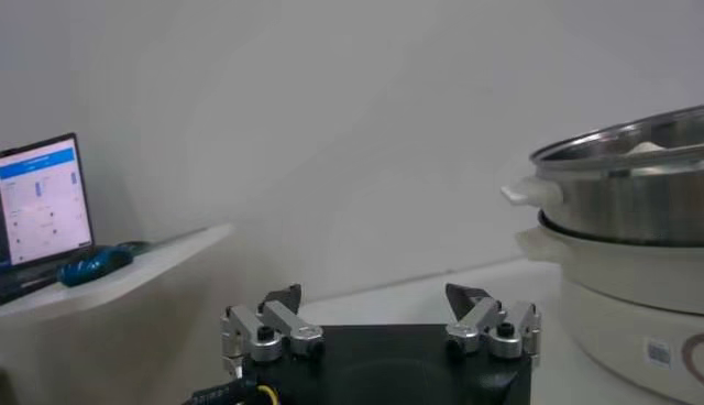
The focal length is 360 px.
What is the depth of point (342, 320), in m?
0.64
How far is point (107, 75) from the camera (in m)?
0.76
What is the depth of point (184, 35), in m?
0.72
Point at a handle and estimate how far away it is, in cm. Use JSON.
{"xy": [536, 192], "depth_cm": 35.7}
